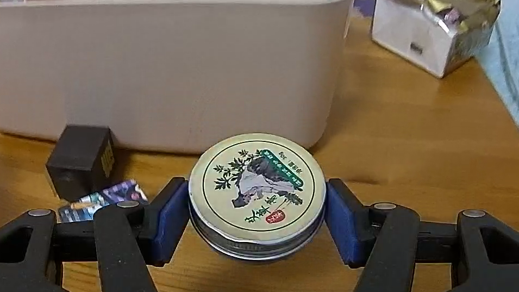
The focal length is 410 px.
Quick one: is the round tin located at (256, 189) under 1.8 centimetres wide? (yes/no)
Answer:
no
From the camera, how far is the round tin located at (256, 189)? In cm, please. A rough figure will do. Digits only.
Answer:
13
